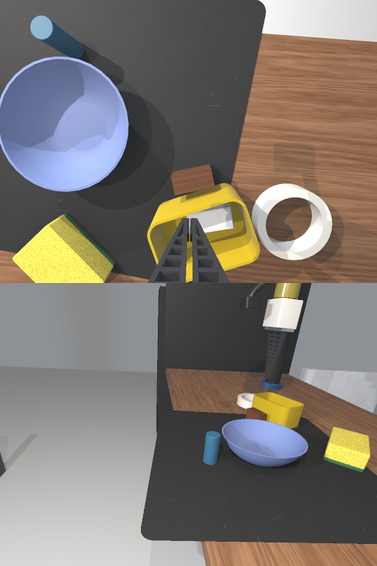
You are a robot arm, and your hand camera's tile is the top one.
sensor-to-cylinder @ column 56, row 37 distance - 8 inches
Euclidean the bin @ column 222, row 242–the cylinder @ column 56, row 37 - 13 inches
distance camera to the sponge @ column 64, row 255 - 10 inches
the bowl @ column 62, row 124 distance from lens - 11 inches
viewer distance to the block @ column 193, row 179 - 9 inches
measured depth of the bin @ column 222, row 242 - 10 inches
depth at the spot at pixel column 140, row 105 - 11 inches
